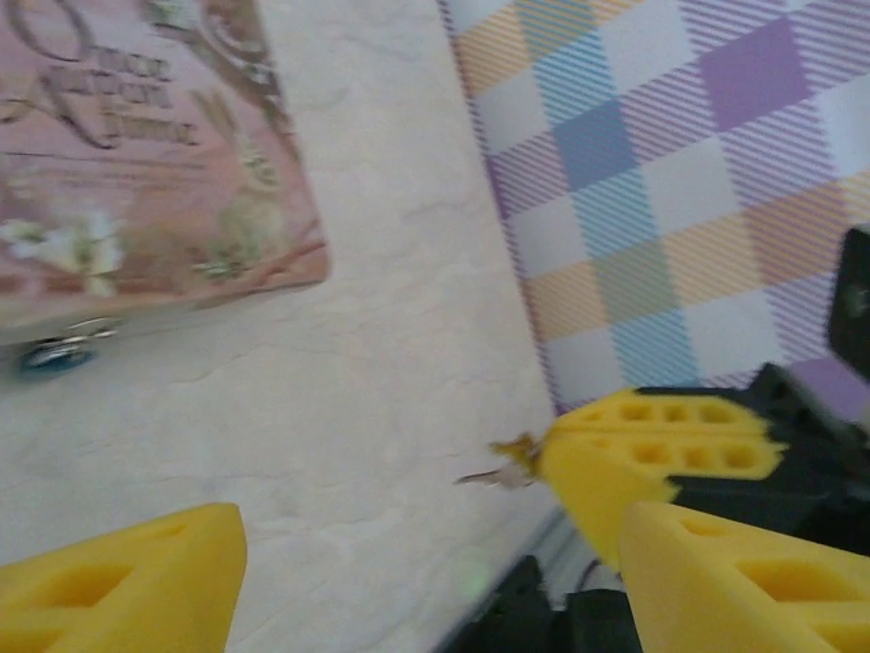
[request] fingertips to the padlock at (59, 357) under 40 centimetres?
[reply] Yes
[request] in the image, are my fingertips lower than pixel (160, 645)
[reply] No
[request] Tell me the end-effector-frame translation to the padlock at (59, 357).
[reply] 14.2 centimetres to the left / 2.7 centimetres down / 11.1 centimetres forward
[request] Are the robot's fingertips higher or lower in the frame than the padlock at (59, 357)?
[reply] Lower
